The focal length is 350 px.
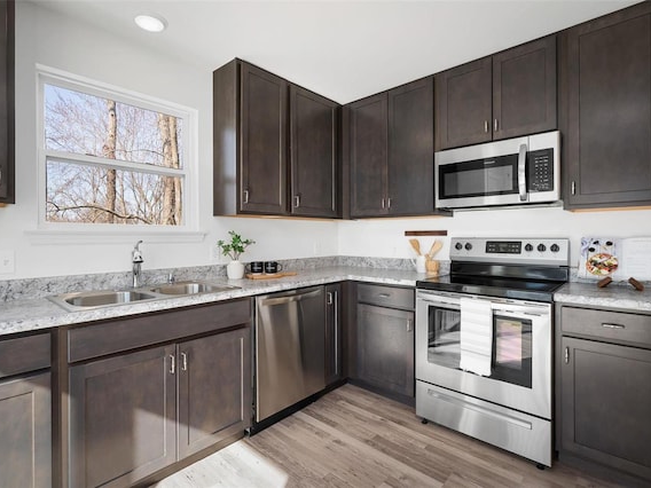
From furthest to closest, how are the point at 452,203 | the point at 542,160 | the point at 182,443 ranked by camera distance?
the point at 452,203
the point at 542,160
the point at 182,443

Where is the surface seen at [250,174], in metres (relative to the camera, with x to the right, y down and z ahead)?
(-0.55, -0.51, 2.59)

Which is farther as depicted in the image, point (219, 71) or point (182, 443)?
point (219, 71)

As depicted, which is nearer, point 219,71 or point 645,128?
point 645,128

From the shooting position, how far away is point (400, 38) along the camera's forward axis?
225 centimetres

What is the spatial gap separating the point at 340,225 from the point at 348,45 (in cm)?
189

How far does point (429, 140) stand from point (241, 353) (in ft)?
6.89

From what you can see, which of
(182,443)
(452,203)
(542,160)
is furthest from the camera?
(452,203)

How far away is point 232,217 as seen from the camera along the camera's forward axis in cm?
277

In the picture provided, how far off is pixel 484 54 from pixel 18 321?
9.93ft

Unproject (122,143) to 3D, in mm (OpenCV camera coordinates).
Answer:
(-1344, -662, 2336)

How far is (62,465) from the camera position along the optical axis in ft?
4.93

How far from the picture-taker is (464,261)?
2.90 meters

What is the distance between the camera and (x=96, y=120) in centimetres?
222

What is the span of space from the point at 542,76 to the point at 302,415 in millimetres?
2814

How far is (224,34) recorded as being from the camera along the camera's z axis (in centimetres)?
219

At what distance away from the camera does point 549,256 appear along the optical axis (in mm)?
2495

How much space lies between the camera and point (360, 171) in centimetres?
326

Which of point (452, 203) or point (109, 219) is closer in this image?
point (109, 219)

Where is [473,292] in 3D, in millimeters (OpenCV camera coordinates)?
(925, 304, 2210)

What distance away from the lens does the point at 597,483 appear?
6.08 ft

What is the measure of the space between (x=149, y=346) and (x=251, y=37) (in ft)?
6.28

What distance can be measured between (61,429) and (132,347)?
0.40m
